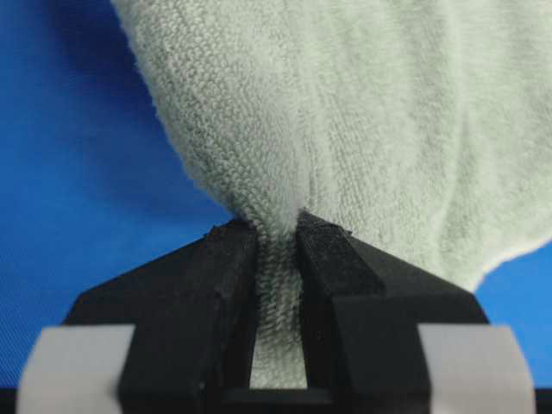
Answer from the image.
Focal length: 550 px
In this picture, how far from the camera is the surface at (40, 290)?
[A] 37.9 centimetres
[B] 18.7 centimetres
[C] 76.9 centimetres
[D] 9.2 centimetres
B

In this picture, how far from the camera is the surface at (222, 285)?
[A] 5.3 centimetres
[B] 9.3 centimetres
B

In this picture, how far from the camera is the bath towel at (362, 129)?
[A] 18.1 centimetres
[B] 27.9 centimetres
A

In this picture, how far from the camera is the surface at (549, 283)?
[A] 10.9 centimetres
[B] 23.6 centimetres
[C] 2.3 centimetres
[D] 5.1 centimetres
B

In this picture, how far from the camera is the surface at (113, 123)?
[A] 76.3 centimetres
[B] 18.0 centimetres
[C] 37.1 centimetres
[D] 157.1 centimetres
B

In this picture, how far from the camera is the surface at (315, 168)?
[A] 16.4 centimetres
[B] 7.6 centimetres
A

